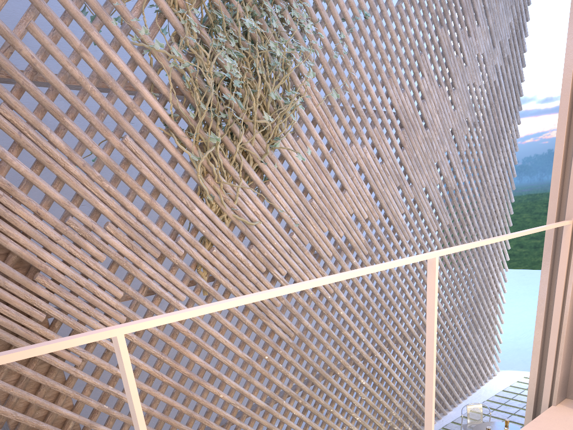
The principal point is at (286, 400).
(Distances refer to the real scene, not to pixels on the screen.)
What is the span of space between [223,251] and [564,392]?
1550mm

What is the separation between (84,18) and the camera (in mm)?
1566

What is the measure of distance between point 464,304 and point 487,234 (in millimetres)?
738

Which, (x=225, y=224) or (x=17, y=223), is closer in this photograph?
(x=17, y=223)

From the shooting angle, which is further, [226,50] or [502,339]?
[502,339]

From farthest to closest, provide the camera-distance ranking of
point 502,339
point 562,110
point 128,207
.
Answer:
point 502,339 → point 128,207 → point 562,110

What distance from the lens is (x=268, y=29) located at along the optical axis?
2.11m

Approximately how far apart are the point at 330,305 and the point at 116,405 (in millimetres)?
3102

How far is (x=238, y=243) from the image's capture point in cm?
222

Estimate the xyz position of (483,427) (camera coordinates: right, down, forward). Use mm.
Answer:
(1472, 203, 3436)

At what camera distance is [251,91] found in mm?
2029

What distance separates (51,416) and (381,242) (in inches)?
94.4

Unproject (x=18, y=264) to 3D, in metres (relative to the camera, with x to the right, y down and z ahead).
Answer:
(-0.96, -0.49, 1.65)

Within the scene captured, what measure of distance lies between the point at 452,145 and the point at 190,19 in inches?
97.0

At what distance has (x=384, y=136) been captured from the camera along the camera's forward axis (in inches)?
113

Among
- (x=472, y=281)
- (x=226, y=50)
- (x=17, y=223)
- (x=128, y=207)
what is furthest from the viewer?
(x=472, y=281)

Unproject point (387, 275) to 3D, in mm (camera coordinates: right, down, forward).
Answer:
(703, -870, 3206)

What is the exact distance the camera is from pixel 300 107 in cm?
228

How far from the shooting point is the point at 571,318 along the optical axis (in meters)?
1.20

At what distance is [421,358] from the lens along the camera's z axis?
3.84 m

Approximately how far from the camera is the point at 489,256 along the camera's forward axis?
461cm

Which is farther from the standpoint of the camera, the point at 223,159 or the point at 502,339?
the point at 502,339

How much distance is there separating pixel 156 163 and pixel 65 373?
1845 mm
